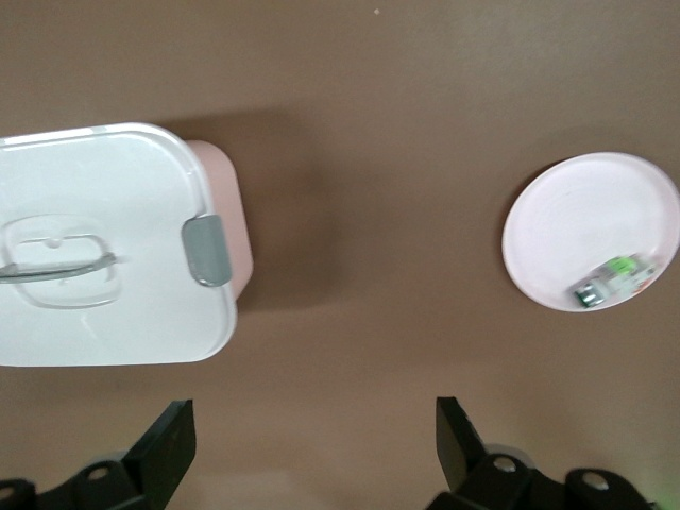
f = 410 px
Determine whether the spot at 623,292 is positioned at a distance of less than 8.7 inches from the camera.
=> Nope.
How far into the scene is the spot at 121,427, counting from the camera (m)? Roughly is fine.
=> 0.68 metres.
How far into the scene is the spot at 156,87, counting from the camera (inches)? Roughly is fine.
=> 19 inches.
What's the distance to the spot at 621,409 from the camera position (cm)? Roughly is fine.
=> 54 centimetres.
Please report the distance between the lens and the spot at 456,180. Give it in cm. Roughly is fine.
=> 47 centimetres.
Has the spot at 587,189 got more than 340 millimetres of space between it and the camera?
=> Yep.
